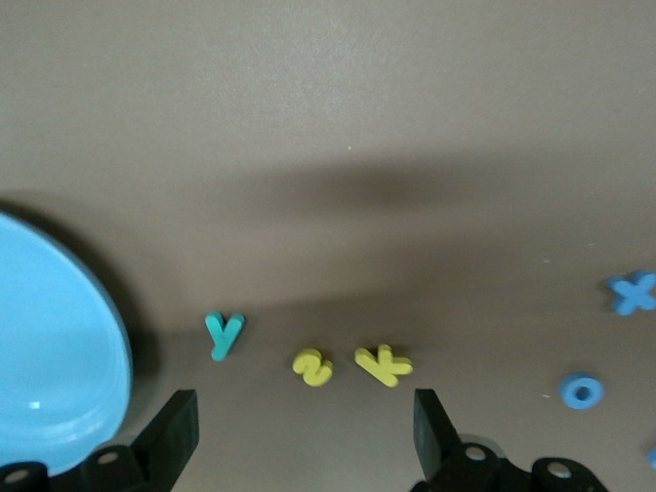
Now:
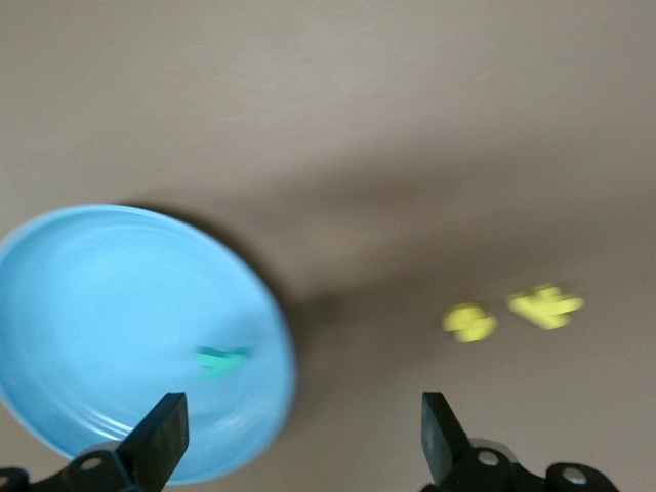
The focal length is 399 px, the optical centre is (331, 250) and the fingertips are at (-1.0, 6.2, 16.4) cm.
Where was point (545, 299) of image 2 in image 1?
[387, 359]
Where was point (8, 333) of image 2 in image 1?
out of view
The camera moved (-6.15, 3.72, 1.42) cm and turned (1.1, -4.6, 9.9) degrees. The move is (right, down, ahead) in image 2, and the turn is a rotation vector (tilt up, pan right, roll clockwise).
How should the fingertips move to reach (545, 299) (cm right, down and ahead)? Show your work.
Match in image 1: (387, 359)
Lens distortion: small
Corrected for the turn = (387, 359) rotated by (-1.1, 4.6, -9.9) degrees = (439, 355)
Parallax in x = 439 - 545 = -106 px
Pixels from centre = 439 - 331 = 108 px
Depth = (focal length * move right - pixels from centre * move ahead) / parallax = (399 * (-6.15) - 108 * 1.42) / (-106) = (-2453.85 - 153.36) / (-106) = -2607.21 / (-106) = 24.6 cm
Right of the camera ~ 13.4 cm
Down from the camera ~ 3.1 cm
Offset = (right, down, depth) - fingertips = (13.4, 3.1, 24.6) - (-1.0, 6.2, 16.4) = (14.4, -3.1, 8.2) cm
Would closing now pinch that exact spot? no
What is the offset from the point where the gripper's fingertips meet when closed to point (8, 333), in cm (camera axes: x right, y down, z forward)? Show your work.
Match in image 1: out of view, so can't triangulate
Depth ~ 25.4 cm
Right of the camera ~ -20.8 cm
Down from the camera ~ 5.4 cm
Offset = (right, down, depth) - fingertips = (-20.8, 5.4, 25.4) - (-1.0, 6.2, 16.4) = (-19.8, -0.8, 9.0) cm
Would closing now pinch that exact spot? no
